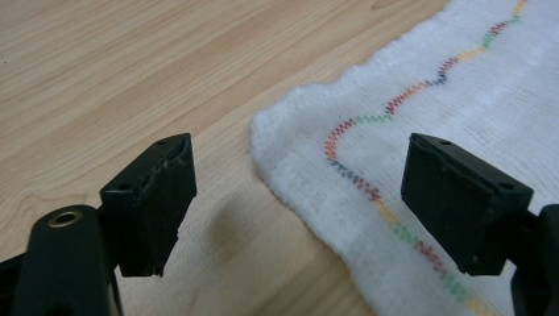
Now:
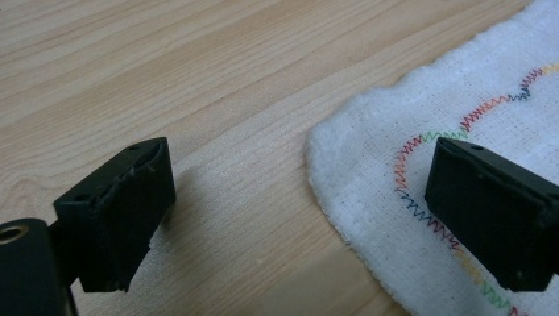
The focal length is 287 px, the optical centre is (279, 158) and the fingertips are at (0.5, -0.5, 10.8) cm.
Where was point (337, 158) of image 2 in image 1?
[272, 138]
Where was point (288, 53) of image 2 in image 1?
[240, 70]
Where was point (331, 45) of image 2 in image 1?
[276, 59]
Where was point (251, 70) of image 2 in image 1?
[209, 87]
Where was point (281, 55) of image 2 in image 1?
[234, 73]
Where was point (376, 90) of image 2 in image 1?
[312, 84]
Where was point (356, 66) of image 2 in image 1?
[297, 74]
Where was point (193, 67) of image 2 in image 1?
[162, 91]
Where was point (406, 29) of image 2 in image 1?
[339, 36]
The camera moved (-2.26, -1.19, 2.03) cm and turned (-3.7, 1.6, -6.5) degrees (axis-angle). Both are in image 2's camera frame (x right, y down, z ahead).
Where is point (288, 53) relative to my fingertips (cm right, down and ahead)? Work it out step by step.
In image 1: (240, 70)
Lens distortion: small
Corrected for the turn = (240, 70) rotated by (3.7, -1.6, 6.5) degrees = (242, 44)
Shift in x = 242 - 288 = -46 px
Pixels from centre = 242 - 279 = -37 px
Depth = (focal length · move right - pixels from centre · move ahead) / shift = (287 · (-2.26) - (-37) · 2.03) / (-46) = (-648.62 - (-75.11)) / (-46) = -573.51 / (-46) = 12.5 cm
Right of the camera = (x - centre x) · depth / focal length = (288 - 279) · 12.5 / 287 = 0.4 cm
Down from the camera = (y - centre y) · depth / focal length = (53 - 158) · 12.5 / 287 = -4.6 cm
Offset = (right, down, depth) - fingertips = (0.4, -4.6, 12.5) - (0.5, -0.5, 10.8) = (-0.1, -4.1, 1.7) cm
Between the fingers? no
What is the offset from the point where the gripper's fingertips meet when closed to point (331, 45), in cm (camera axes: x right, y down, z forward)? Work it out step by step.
In image 1: (276, 59)
Lens distortion: small
Corrected for the turn = (276, 59) rotated by (3.7, -1.6, 6.5) degrees = (280, 38)
Shift in x = 280 - 331 = -51 px
Pixels from centre = 280 - 279 = 1 px
Depth = (focal length · move right - pixels from centre · move ahead) / shift = (287 · (-2.26) - 1 · 2.03) / (-51) = (-648.62 - 2.03) / (-51) = -650.65 / (-51) = 12.8 cm
Right of the camera = (x - centre x) · depth / focal length = (331 - 279) · 12.8 / 287 = 2.3 cm
Down from the camera = (y - centre y) · depth / focal length = (45 - 158) · 12.8 / 287 = -5.0 cm
Offset = (right, down, depth) - fingertips = (2.3, -5.0, 12.8) - (0.5, -0.5, 10.8) = (1.8, -4.5, 2.0) cm
Between the fingers? no
